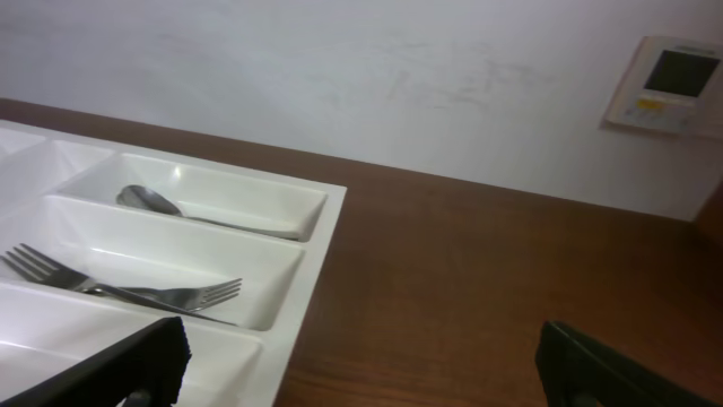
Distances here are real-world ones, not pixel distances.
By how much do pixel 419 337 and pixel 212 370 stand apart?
0.167 m

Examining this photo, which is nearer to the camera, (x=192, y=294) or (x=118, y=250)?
(x=192, y=294)

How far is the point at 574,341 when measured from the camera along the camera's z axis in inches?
3.11

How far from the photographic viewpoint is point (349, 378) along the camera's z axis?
10.71 inches

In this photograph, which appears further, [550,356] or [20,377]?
[20,377]

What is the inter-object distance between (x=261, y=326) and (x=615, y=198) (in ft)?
2.031

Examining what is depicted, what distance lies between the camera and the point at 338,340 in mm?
300

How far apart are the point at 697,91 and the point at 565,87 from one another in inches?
7.05

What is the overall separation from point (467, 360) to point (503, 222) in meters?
0.267

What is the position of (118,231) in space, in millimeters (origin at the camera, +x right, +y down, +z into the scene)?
(-221, 27, 335)

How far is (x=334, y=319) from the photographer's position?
1.045 feet

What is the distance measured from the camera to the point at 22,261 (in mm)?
299

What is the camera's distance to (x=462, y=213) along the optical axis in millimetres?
526

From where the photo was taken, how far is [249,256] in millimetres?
326

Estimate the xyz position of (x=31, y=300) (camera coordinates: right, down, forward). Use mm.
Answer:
(-215, 64, 239)

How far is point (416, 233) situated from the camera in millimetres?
461

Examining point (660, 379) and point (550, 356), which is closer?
point (660, 379)
